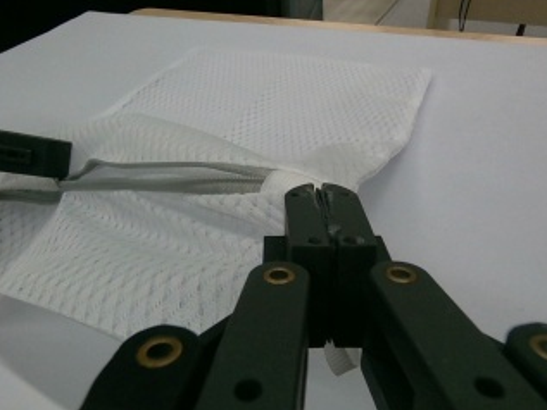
Prompt: How far off is the spot at pixel [402, 252] from whoever took this picture?
Response: 21.2 centimeters.

Prompt: What is the depth separation between the spot at pixel [402, 247] and the spot at pixel [126, 31], the farther of the two?
Response: 40.3 centimeters.

Prompt: Hey, which is nearer the camera, the spot at pixel [440, 216] or the spot at pixel [166, 35]?
Response: The spot at pixel [440, 216].

Prompt: What depth would a depth sensor at the camera report for the spot at pixel [358, 140]?
Response: 29.4 centimeters.

Prompt: dist the spot at pixel [402, 247] to the spot at pixel [440, 216]?
Response: 3.6 centimeters.

Prompt: How far is the spot at pixel [157, 183] from where the picture was taken?
Response: 22.5 centimeters.

